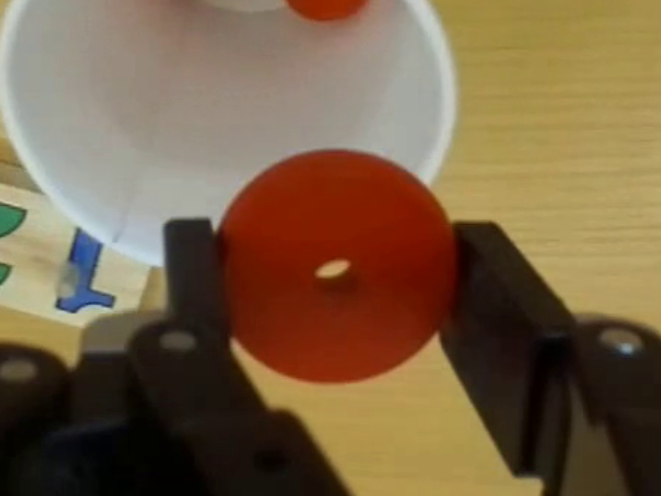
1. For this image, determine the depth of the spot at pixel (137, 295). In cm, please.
approx. 37.0cm
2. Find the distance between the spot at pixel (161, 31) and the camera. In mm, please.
approx. 284mm
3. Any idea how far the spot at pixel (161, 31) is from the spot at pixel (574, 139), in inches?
approx. 5.3in
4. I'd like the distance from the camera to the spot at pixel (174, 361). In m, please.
approx. 0.123m
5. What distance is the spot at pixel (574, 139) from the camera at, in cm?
approx. 34.4cm
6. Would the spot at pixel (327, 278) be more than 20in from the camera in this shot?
no
